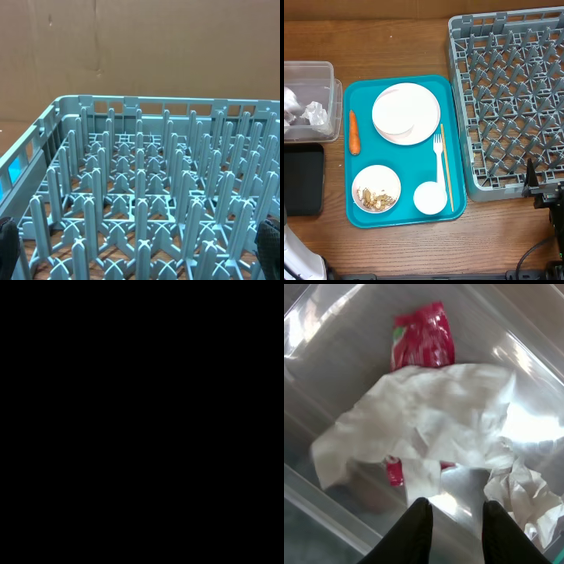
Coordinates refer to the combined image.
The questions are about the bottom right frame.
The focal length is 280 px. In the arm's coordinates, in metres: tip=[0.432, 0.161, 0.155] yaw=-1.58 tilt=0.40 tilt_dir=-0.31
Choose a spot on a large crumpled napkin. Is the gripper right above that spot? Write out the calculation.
Large crumpled napkin: at (431, 420)
Spot straight below the gripper: (438, 448)
Gap right in the picture ≈ -0.004 m
Gap up in the picture ≈ 0.020 m
Picture right, in the arm's axes = (cos(yaw), sin(yaw)) = (cos(-1.58), sin(-1.58)) = (-0.009, -1.000)
Picture up, in the arm's axes = (-sin(yaw), cos(yaw)) = (1.000, -0.009)
Move = gap right * picture right + gap up * picture up = -0.004 * (-0.009, -1.000) + 0.020 * (1.000, -0.009) = (0.020, 0.004) m
Target = tip + move = (0.432, 0.161) + (0.020, 0.004) = (0.452, 0.165) m
Distance to move = sqrt(0.020^2 + 0.004^2) = 0.02040 m
Lined up (within 0.02 m)? 0.02040 >= 0.02, so no
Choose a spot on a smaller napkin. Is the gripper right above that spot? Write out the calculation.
Smaller napkin: at (528, 493)
Spot straight below the gripper: (438, 448)
Gap right in the picture ≈ 0.069 m
Gap up in the picture ≈ -0.037 m
Picture right, in the arm's axes = (cos(yaw), sin(yaw)) = (cos(-1.58), sin(-1.58)) = (-0.009, -1.000)
Picture up, in the arm's axes = (-sin(yaw), cos(yaw)) = (1.000, -0.009)
Move = gap right * picture right + gap up * picture up = 0.069 * (-0.009, -1.000) + (-0.037) * (1.000, -0.009) = (-0.038, -0.069) m
Target = tip + move = (0.432, 0.161) + (-0.038, -0.069) = (0.394, 0.092) m
Distance to move = sqrt((-0.038)^2 + (-0.069)^2) = 0.079 m
Lined up (within 0.02 m)? 0.079 >= 0.02, so no
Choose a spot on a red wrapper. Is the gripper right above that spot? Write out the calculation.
Red wrapper: at (423, 338)
Spot straight below the gripper: (438, 448)
Gap right in the picture ≈ -0.011 m
Gap up in the picture ≈ 0.079 m
Picture right, in the arm's axes = (cos(yaw), sin(yaw)) = (cos(-1.58), sin(-1.58)) = (-0.009, -1.000)
Picture up, in the arm's axes = (-sin(yaw), cos(yaw)) = (1.000, -0.009)
Move = gap right * picture right + gap up * picture up = -0.011 * (-0.009, -1.000) + 0.079 * (1.000, -0.009) = (0.079, 0.010) m
Target = tip + move = (0.432, 0.161) + (0.079, 0.010) = (0.511, 0.171) m
Distance to move = sqrt(0.079^2 + 0.010^2) = 0.080 m
Lined up (within 0.02 m)? 0.080 >= 0.02, so no
